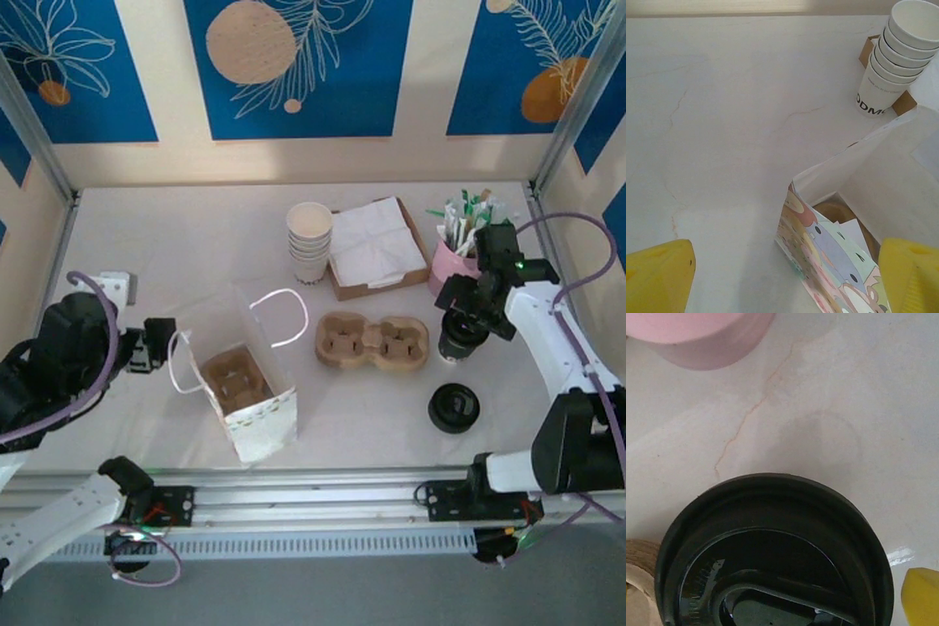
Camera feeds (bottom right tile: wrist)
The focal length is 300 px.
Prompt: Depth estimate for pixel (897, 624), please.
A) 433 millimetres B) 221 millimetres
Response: B

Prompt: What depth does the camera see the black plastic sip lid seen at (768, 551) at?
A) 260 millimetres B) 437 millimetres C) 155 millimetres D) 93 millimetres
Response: D

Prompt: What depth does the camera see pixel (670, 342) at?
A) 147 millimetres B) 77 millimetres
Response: A

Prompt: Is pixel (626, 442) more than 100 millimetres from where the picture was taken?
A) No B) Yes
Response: B

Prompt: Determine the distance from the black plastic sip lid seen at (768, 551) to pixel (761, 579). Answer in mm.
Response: 9 millimetres

